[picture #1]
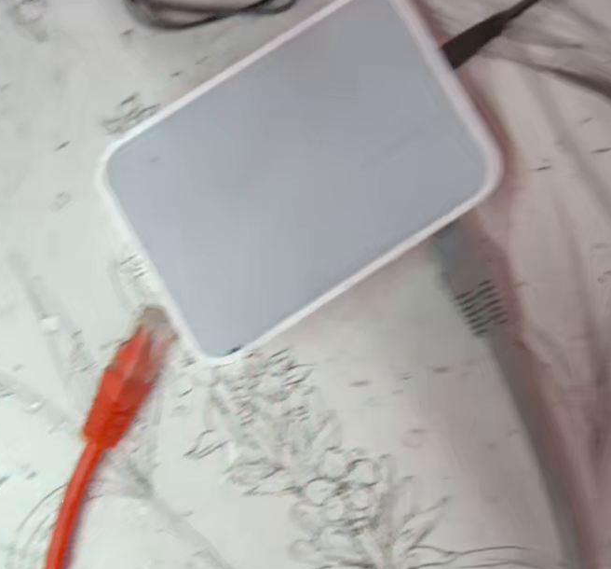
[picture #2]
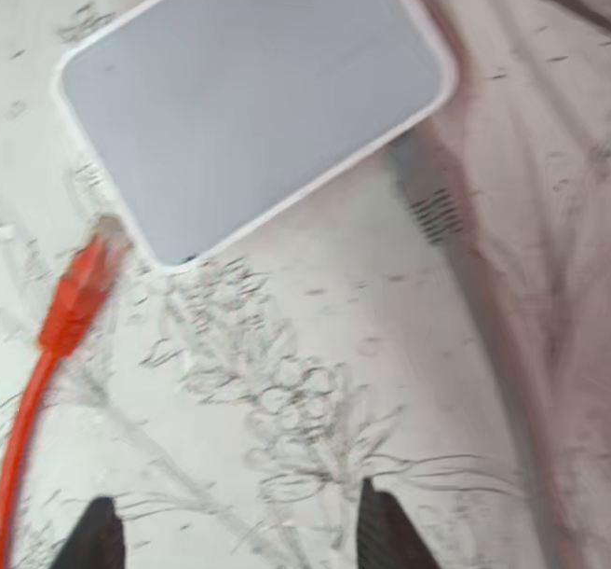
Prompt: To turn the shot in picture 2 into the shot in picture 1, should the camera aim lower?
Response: no

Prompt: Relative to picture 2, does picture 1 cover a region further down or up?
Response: up

